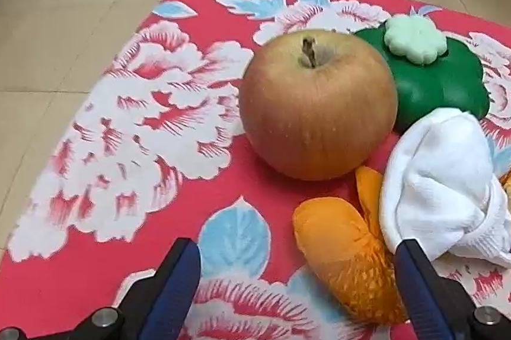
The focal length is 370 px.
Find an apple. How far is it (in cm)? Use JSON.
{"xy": [317, 93], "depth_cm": 13.4}
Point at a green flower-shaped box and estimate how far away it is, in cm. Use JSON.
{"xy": [449, 83], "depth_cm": 19.7}
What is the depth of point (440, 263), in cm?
15.6
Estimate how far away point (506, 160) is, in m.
0.200
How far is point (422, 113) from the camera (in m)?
0.192
